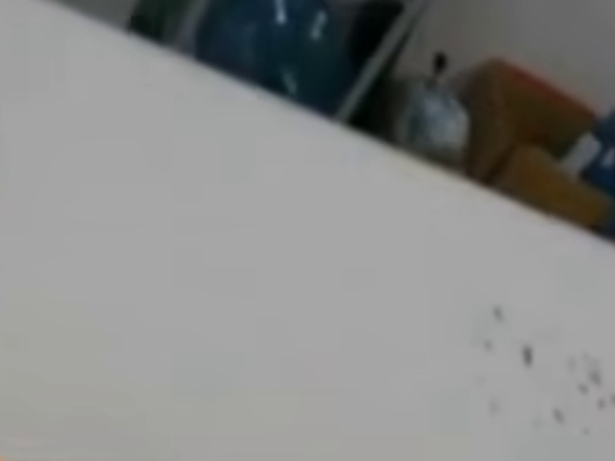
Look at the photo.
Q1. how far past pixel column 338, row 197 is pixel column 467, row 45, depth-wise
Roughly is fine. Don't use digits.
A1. One hundred sixty-three centimetres

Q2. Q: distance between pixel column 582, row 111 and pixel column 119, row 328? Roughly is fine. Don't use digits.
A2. Two hundred five centimetres

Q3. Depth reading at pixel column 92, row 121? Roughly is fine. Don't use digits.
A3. Forty-four centimetres

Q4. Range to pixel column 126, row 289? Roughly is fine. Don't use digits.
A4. Thirty-eight centimetres

